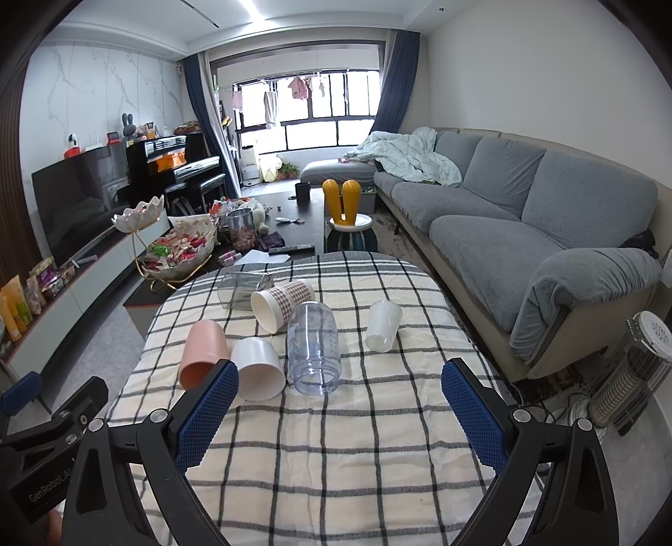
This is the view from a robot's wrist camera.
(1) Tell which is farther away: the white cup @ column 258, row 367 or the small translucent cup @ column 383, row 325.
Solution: The small translucent cup.
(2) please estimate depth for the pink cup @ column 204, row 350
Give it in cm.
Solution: 29.0 cm.
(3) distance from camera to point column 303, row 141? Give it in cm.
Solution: 408.2 cm.
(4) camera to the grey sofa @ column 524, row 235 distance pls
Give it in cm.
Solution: 91.3 cm.
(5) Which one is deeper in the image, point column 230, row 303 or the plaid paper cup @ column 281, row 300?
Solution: Point column 230, row 303.
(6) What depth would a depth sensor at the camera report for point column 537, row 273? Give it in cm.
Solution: 46.2 cm.
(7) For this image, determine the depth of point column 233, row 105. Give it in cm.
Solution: 316.9 cm.
